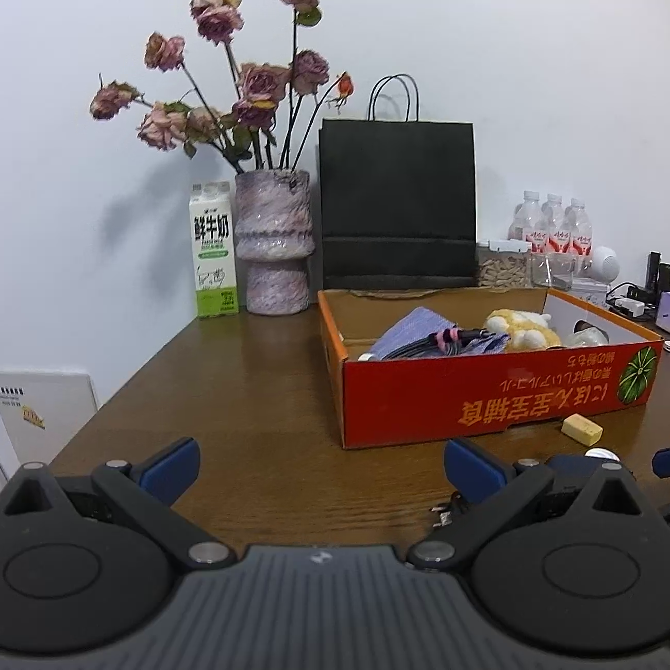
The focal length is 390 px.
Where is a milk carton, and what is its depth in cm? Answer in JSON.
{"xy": [214, 252], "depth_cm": 63.0}
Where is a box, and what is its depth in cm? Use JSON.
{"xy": [480, 402], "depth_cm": 26.9}
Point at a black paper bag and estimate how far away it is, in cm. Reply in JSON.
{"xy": [398, 206], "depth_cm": 58.9}
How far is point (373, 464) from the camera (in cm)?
26.1
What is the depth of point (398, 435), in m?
0.27
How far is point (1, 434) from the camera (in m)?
0.90
